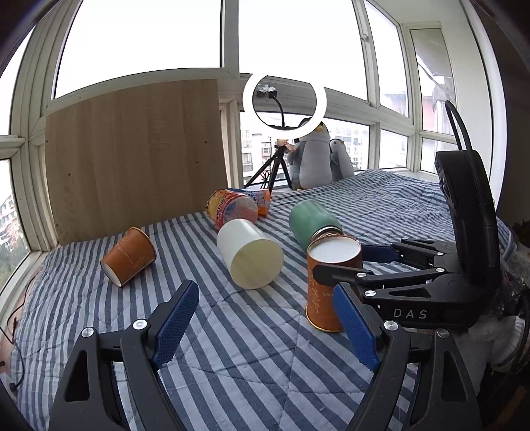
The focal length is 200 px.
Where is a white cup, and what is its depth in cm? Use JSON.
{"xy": [252, 258], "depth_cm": 24.2}
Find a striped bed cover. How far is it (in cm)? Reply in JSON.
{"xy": [251, 364], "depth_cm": 15.7}
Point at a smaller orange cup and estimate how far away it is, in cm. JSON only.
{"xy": [133, 252], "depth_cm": 26.0}
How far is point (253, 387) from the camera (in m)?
0.134
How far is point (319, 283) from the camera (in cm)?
16.4
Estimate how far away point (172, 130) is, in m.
0.452
